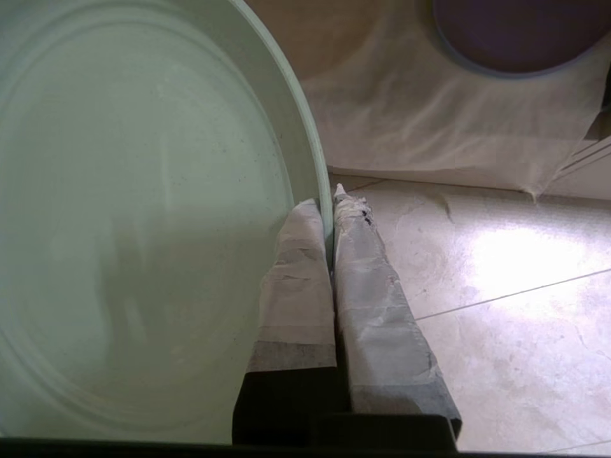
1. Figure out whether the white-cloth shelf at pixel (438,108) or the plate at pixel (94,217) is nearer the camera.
plate
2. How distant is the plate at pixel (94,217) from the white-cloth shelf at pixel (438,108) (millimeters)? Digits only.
430
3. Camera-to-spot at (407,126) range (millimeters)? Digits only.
521
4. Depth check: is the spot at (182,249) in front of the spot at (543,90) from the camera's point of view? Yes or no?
yes
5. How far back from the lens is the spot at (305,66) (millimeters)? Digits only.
511
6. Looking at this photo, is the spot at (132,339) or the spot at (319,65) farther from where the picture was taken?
spot at (319,65)
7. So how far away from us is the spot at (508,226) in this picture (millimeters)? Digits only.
886
